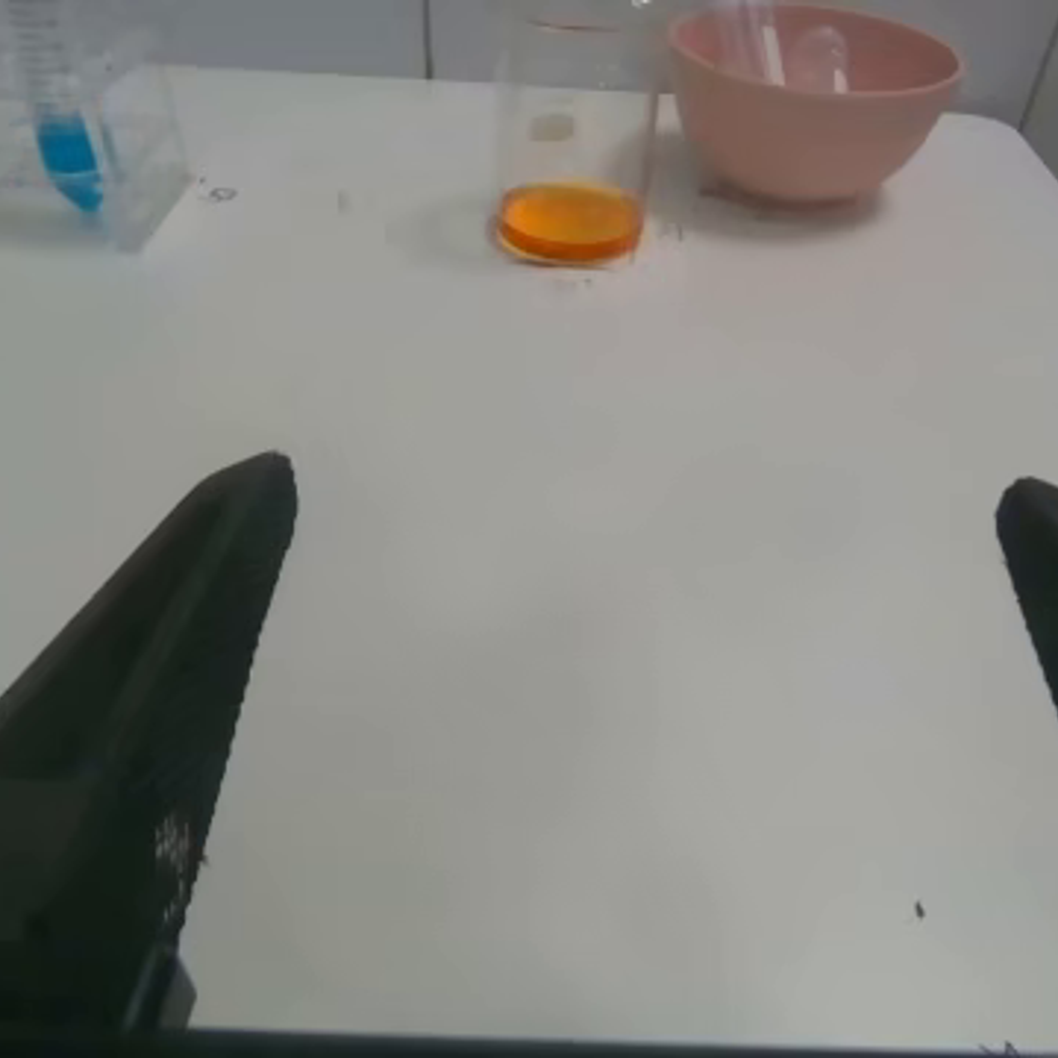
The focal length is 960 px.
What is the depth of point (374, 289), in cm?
43.0
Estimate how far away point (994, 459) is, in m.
0.362
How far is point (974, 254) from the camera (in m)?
0.485
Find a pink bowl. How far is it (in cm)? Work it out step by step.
Location: (797, 145)
Edge pixels: (677, 102), (950, 102)
Size in the image = 950 - 677 = 273 px
Real size ≈ 13.0 cm
Depth = focal length · real size / size in the image = 960 · 13.0 / 273 = 45.7 cm
